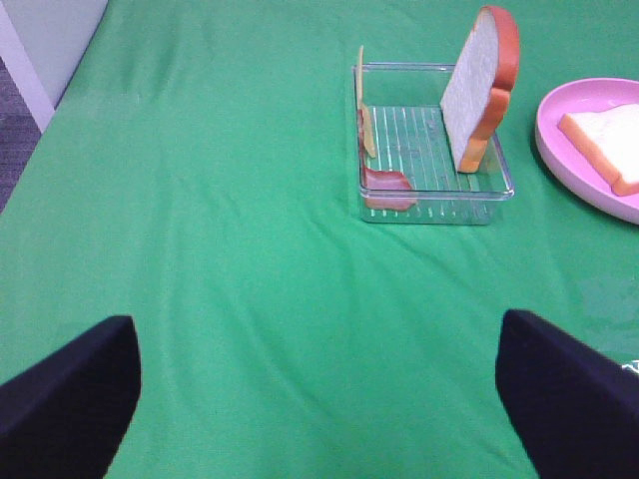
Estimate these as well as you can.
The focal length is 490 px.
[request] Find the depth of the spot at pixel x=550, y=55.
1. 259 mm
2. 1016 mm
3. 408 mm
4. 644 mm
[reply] 4
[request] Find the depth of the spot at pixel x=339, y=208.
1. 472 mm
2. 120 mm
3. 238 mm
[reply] 1
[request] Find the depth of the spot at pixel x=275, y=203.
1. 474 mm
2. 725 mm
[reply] 1
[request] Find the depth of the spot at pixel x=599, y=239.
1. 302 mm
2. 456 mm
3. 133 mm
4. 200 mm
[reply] 2
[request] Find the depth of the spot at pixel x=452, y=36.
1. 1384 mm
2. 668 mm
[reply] 2
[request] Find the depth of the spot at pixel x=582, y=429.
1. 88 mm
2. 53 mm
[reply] 1
